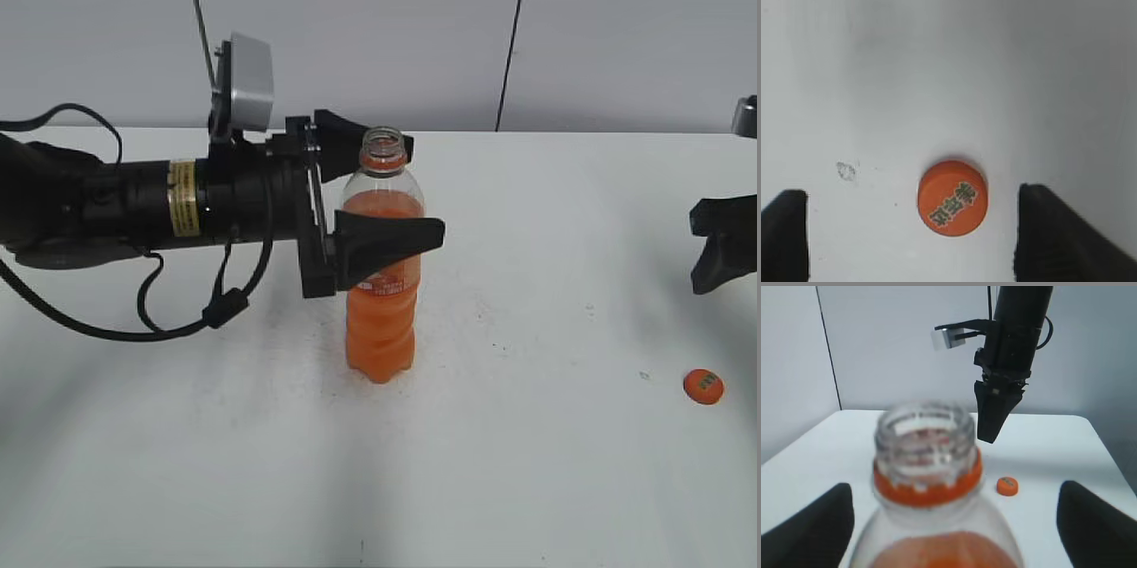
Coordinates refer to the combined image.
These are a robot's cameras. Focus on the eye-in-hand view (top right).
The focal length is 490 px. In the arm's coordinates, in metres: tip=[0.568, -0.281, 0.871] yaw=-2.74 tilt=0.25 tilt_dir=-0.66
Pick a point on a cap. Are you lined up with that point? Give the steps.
Cap: pixel (951, 198)
Spot straight below the gripper: (934, 141)
Offset right in the picture: about 0.008 m
Offset up in the picture: about -0.021 m
Picture right, in the arm's axes = (cos(yaw), sin(yaw)) = (cos(-2.74), sin(-2.74)) = (-0.920, -0.391)
Picture up, in the arm's axes = (-sin(yaw), cos(yaw)) = (0.391, -0.920)
Move = offset right * picture right + offset up * picture up = 0.008 * (-0.920, -0.391) + (-0.021) * (0.391, -0.920) = (-0.016, 0.016) m
Goal = tip + move = (0.568, -0.281) + (-0.016, 0.016) = (0.552, -0.265) m
Distance to move = sqrt((-0.016)^2 + 0.016^2) = 0.023 m
Lined up (within 0.02 m)? 0.023 >= 0.02, so no
